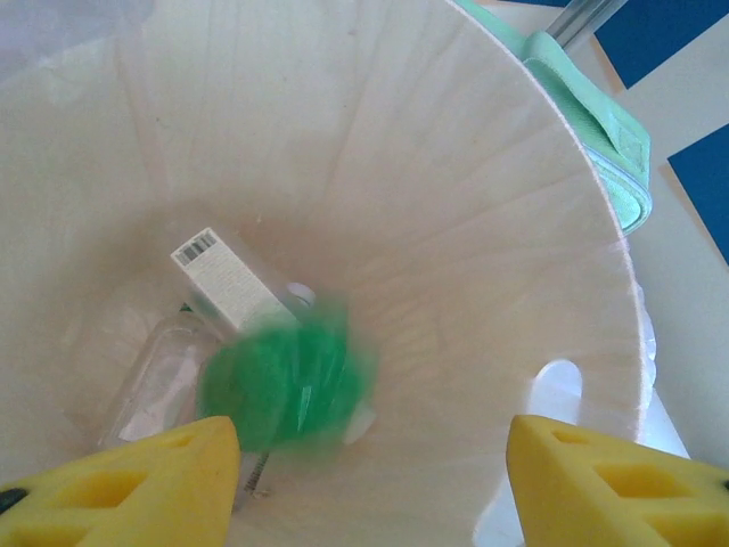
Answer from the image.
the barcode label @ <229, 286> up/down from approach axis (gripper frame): down by 0.067 m
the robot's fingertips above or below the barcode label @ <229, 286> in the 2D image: below
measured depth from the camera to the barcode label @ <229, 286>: 0.301 m
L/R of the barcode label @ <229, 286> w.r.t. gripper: left
